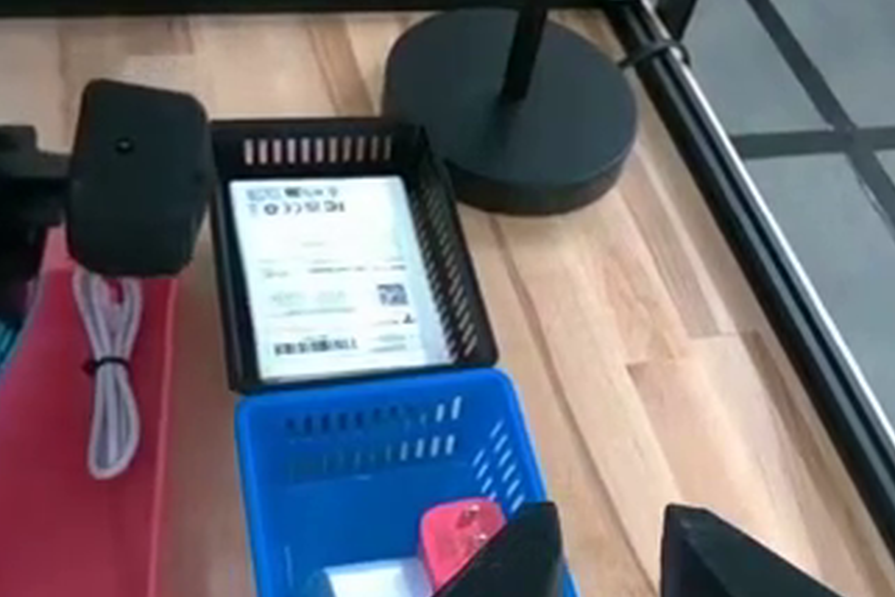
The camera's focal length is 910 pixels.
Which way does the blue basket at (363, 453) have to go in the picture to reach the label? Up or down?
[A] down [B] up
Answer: B
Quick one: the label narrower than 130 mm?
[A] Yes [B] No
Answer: A
